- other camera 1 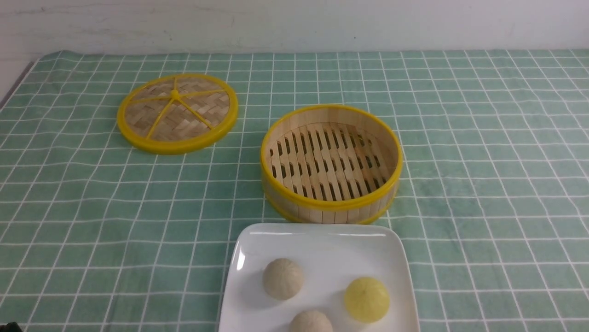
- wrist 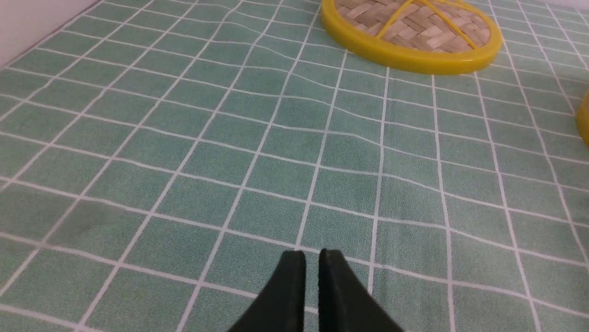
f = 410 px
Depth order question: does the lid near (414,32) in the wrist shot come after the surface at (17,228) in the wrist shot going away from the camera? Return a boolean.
true
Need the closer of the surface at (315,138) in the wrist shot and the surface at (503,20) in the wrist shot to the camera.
the surface at (315,138) in the wrist shot
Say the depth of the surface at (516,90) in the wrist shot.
44.1cm
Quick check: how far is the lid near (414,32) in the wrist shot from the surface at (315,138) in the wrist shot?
20.5cm
